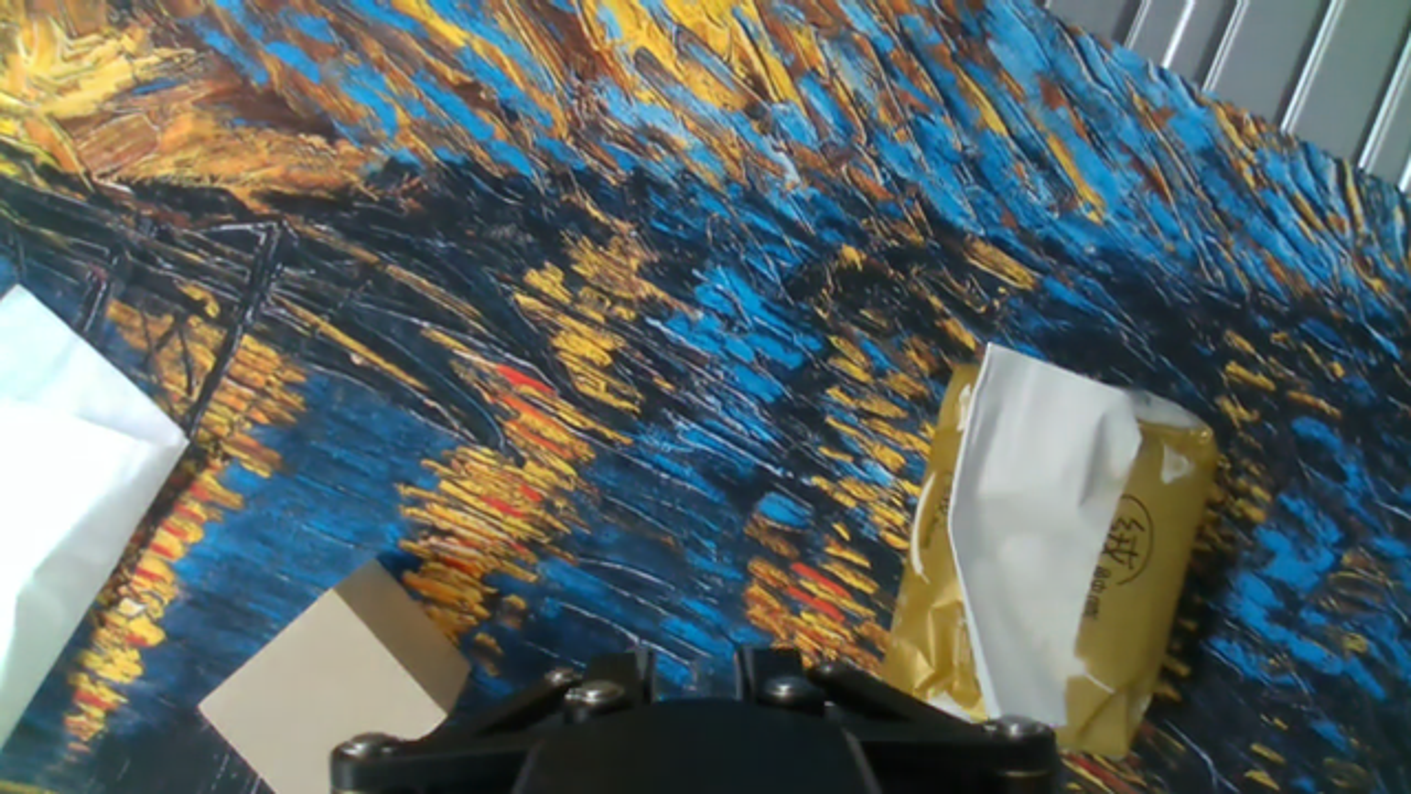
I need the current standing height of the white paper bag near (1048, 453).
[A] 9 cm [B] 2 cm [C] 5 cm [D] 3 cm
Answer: A
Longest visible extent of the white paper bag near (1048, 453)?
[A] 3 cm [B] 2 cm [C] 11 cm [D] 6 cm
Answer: C
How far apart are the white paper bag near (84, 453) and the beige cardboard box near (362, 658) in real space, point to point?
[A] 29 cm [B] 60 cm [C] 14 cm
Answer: C
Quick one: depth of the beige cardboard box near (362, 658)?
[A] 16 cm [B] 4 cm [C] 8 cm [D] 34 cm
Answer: D
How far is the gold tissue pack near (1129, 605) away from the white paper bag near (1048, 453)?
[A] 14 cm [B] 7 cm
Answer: B
